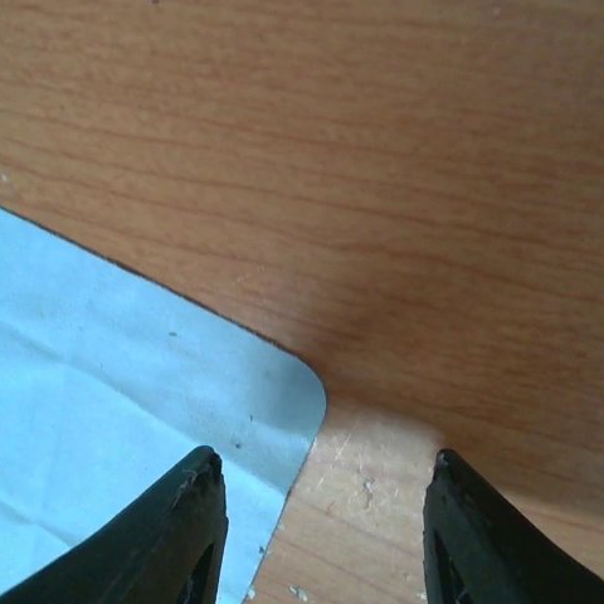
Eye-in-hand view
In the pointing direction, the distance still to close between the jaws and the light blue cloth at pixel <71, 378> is 2.9 cm.
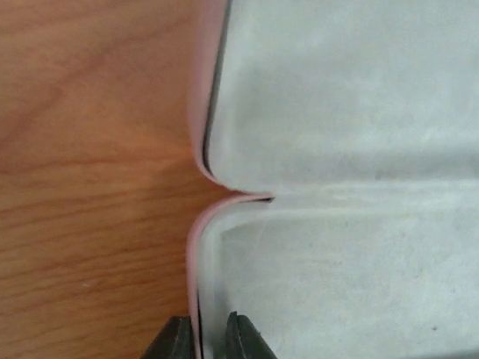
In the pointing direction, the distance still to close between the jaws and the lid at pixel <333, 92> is 3.6 cm.
